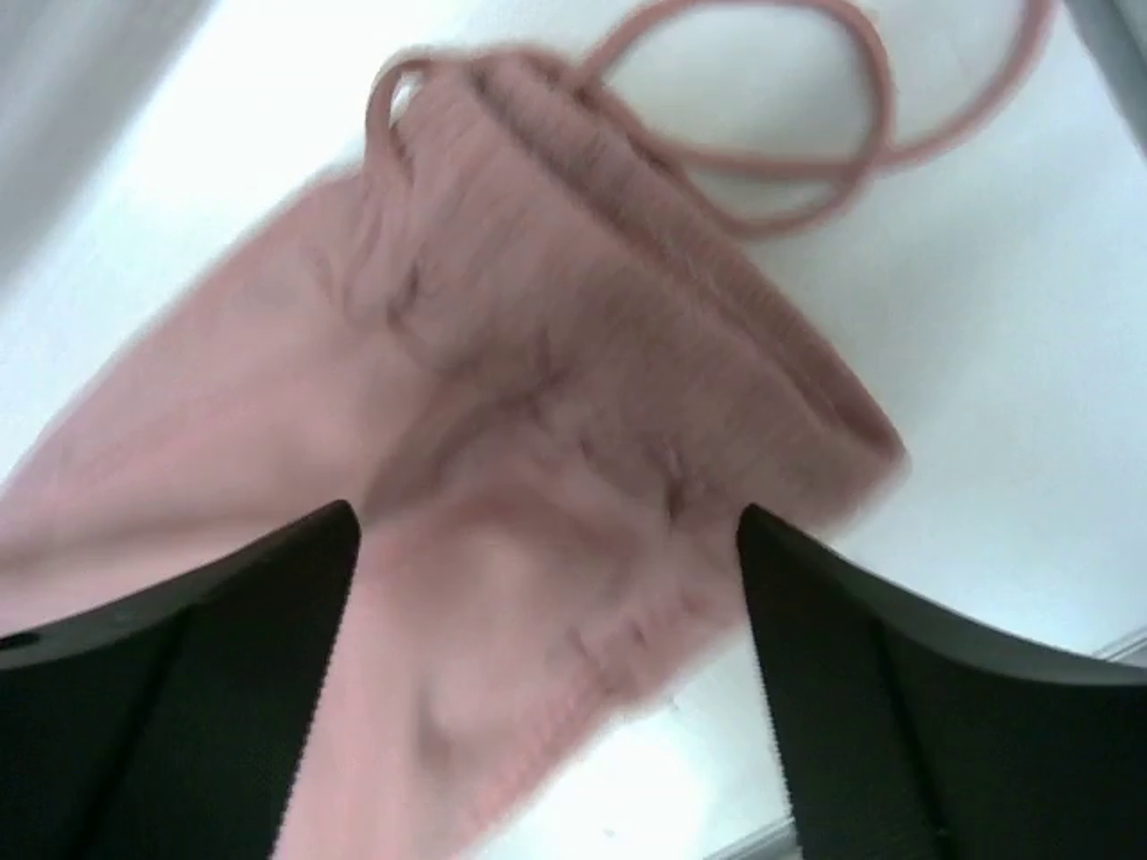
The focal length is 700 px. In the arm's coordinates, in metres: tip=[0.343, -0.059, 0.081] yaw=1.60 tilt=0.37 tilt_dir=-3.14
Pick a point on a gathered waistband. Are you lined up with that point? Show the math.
Gathered waistband: at (608, 341)
Where the gripper would land: (550, 407)
Offset right in the image ~ 0.016 m
Offset up in the image ~ 0.021 m
Image right, in the arm's axes = (cos(yaw), sin(yaw)) = (cos(1.60), sin(1.60)) = (-0.029, 1.000)
Image up, in the arm's axes = (-sin(yaw), cos(yaw)) = (-1.000, -0.029)
Move = offset right * image right + offset up * image up = 0.016 * (-0.029, 1.000) + 0.021 * (-1.000, -0.029) = (-0.021, 0.015) m
Goal = tip + move = (0.343, -0.059) + (-0.021, 0.015) = (0.322, -0.044) m
Distance to move = sqrt((-0.021)**2 + 0.015**2) = 0.026 m
Lined up (within 0.02 m)? 0.026 >= 0.02, so no
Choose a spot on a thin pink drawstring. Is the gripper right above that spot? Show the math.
Thin pink drawstring: at (775, 165)
Where the gripper would land: (550, 407)
Offset right in the image ~ 0.058 m
Offset up in the image ~ 0.061 m
Image right, in the arm's axes = (cos(yaw), sin(yaw)) = (cos(1.60), sin(1.60)) = (-0.029, 1.000)
Image up, in the arm's axes = (-sin(yaw), cos(yaw)) = (-1.000, -0.029)
Move = offset right * image right + offset up * image up = 0.058 * (-0.029, 1.000) + 0.061 * (-1.000, -0.029) = (-0.063, 0.056) m
Goal = tip + move = (0.343, -0.059) + (-0.063, 0.056) = (0.280, -0.003) m
Distance to move = sqrt((-0.063)**2 + 0.056**2) = 0.084 m
Lined up (within 0.02 m)? 0.084 >= 0.02, so no
